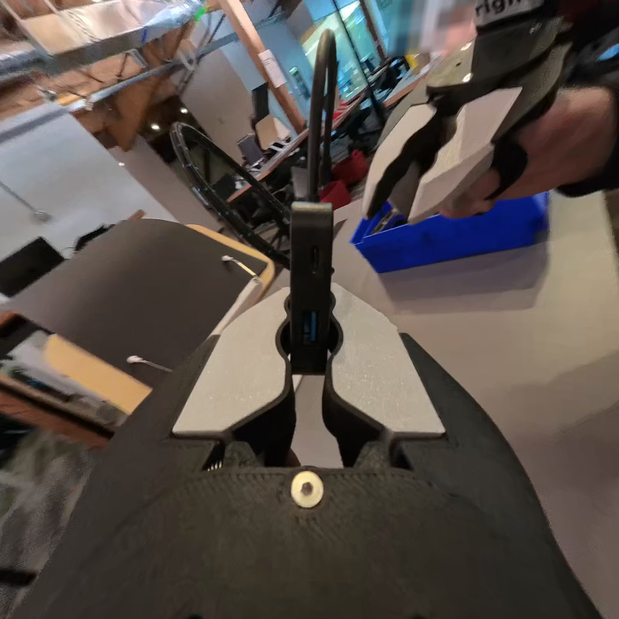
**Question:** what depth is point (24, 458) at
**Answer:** Seen from the camera, point (24, 458) lies at a depth of 379.6 cm.

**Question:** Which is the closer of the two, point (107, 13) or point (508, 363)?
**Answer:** Between point (107, 13) and point (508, 363), the one closer to the camera is point (508, 363).

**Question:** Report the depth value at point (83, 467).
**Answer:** The estimated depth of point (83, 467) from the camera is 244.0 cm.

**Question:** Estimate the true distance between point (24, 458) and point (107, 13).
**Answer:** The estimated distance from point (107, 13) to point (24, 458) is 574.7 cm.

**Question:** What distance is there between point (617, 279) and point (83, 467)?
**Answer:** The actual distance between point (617, 279) and point (83, 467) is close to 361.1 cm.

